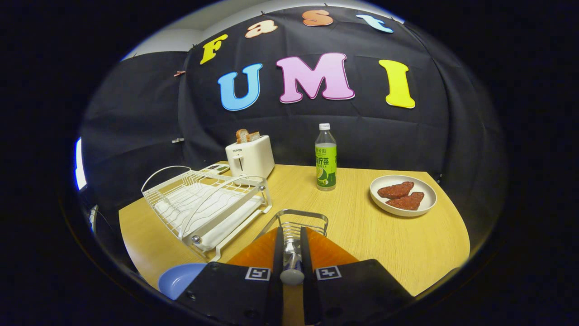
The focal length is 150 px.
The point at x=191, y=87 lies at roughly seventy-two centimetres from the camera.
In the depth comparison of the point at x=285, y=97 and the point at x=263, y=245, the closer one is the point at x=263, y=245.
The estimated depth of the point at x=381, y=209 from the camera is thirty centimetres.
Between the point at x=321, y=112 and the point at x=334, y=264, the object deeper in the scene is the point at x=321, y=112.
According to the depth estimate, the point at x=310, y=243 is eleven centimetres from the camera.
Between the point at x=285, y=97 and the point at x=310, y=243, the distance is sixty-seven centimetres.
